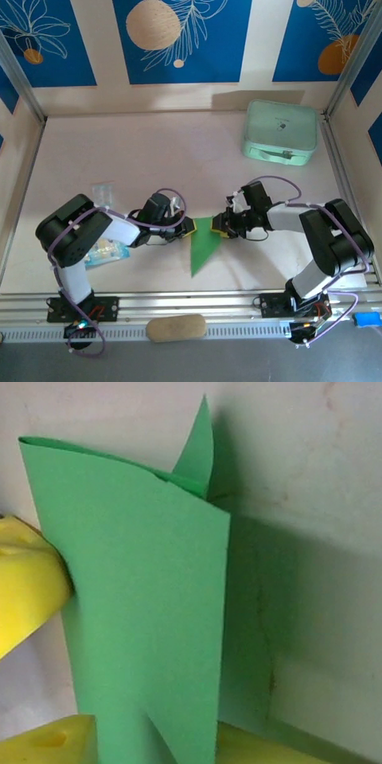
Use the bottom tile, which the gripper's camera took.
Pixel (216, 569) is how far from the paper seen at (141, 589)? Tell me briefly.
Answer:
They're about 1.0 inches apart.
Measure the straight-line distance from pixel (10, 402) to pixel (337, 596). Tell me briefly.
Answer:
Around 4.0 inches, point to point.
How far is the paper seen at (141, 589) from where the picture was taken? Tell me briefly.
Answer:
3.4 inches, roughly.
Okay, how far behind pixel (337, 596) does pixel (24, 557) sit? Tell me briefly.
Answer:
1.8 inches, approximately.
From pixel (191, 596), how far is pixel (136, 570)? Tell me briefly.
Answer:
The distance is about 0.8 inches.
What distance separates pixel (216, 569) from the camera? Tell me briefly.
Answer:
The camera is 2.5 inches from pixel (216, 569).
